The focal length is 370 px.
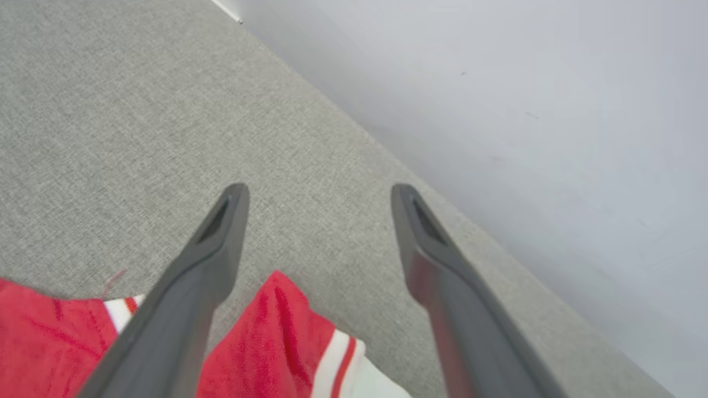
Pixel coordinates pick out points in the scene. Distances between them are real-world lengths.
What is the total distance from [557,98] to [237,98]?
25.9 centimetres

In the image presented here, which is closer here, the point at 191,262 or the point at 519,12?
the point at 191,262

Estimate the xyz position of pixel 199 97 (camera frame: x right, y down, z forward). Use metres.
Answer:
(-0.091, -0.060, 0.203)

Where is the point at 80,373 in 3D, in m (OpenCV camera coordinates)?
(-0.107, 0.069, 0.133)

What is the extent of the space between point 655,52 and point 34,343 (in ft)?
1.254

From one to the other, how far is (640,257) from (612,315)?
0.375 feet

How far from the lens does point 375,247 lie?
8.43 inches

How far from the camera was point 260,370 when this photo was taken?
0.479 feet

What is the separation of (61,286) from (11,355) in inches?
1.17

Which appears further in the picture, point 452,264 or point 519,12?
point 519,12

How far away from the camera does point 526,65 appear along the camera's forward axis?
0.306m

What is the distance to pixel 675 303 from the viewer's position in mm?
389

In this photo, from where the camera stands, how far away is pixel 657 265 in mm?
371

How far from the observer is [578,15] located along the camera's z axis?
261 millimetres

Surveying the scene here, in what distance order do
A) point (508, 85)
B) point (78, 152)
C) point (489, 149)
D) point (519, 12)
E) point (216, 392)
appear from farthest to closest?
point (489, 149) > point (508, 85) > point (519, 12) > point (78, 152) > point (216, 392)

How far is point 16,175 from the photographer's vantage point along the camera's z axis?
149 mm

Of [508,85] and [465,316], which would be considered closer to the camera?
[465,316]

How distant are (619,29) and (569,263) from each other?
267 mm

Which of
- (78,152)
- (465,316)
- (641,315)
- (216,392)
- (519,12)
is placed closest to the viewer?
(465,316)

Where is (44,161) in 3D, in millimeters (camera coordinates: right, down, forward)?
(-148, -17, 156)

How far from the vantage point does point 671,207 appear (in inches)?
12.70

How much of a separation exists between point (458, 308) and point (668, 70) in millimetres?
283

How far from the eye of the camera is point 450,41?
326mm
